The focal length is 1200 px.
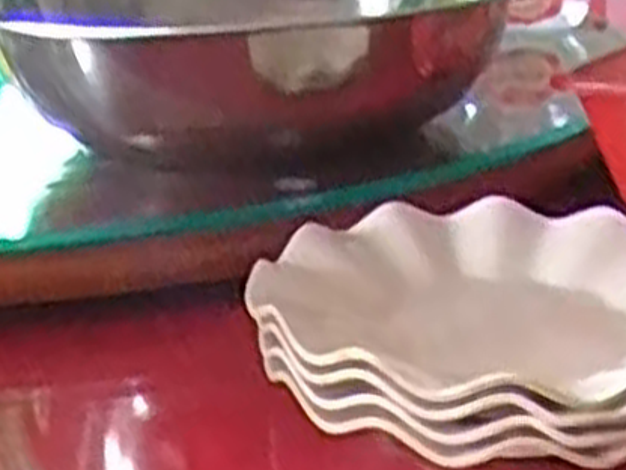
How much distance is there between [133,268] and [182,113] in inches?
3.58

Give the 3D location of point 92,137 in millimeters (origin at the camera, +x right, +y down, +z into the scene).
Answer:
(-125, -55, 674)

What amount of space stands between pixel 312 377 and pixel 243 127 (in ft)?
0.723

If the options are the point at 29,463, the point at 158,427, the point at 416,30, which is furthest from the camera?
the point at 29,463

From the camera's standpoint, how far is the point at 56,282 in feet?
1.827

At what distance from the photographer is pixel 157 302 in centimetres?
60.4

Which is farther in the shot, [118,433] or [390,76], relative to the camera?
[118,433]

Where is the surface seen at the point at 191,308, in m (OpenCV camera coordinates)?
(-0.063, 0.038, 0.618)

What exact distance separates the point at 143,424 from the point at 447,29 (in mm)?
302

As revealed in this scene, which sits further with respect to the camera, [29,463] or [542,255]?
[29,463]

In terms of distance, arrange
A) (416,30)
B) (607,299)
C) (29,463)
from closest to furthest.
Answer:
(607,299) < (416,30) < (29,463)

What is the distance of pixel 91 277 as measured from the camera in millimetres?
562

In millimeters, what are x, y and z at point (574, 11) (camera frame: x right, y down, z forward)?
(204, -175, 948)

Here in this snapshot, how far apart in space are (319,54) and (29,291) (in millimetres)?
185

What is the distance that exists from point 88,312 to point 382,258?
160mm

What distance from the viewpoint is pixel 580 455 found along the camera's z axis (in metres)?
0.384

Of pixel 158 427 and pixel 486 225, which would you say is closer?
pixel 486 225

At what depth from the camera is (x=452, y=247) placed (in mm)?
535

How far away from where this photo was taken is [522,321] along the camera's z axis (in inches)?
19.92

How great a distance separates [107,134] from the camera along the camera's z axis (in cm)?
66.4

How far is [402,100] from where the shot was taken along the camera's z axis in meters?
0.641

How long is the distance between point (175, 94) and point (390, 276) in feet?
0.490

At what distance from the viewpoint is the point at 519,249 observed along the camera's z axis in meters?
0.526
